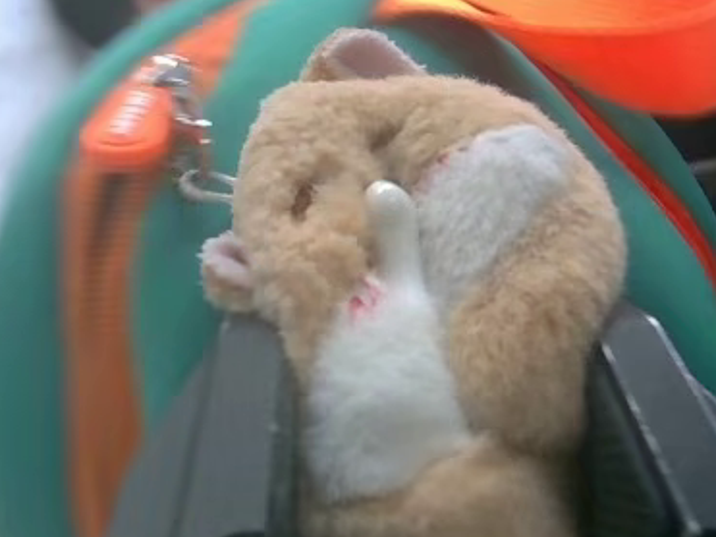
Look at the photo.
The estimated depth of the spot at x=394, y=458 from the camera is 71 millimeters.
The estimated depth of the spot at x=342, y=165 from the camera is 87 millimeters.
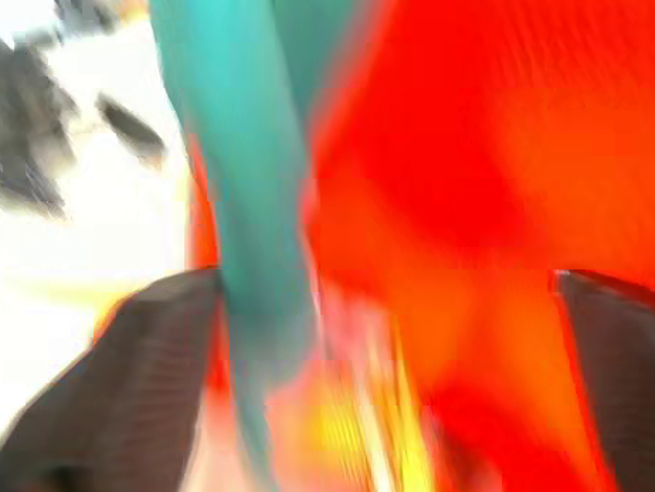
The estimated depth of the spot at x=550, y=41 from the camera is 98 millimeters.
The estimated depth of the spot at x=91, y=369 from the camera is 68 millimeters.
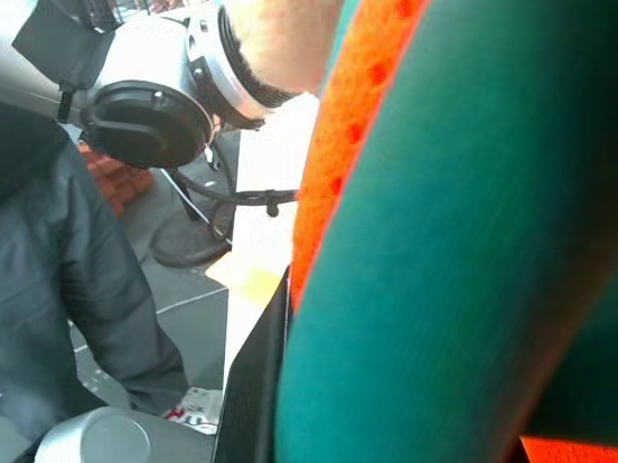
The estimated depth of the spot at x=218, y=91 from the camera is 235 millimeters.
The estimated depth of the spot at x=251, y=358 from the camera is 73 millimeters.
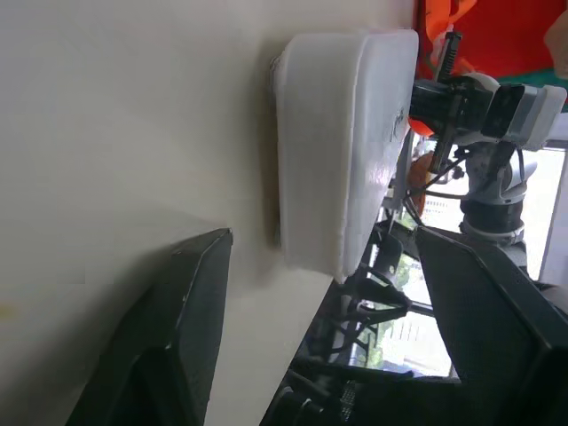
The estimated depth of the spot at x=228, y=140 from the camera is 100 millimeters.
The estimated depth of the spot at x=286, y=90 from the camera is 101 millimeters.
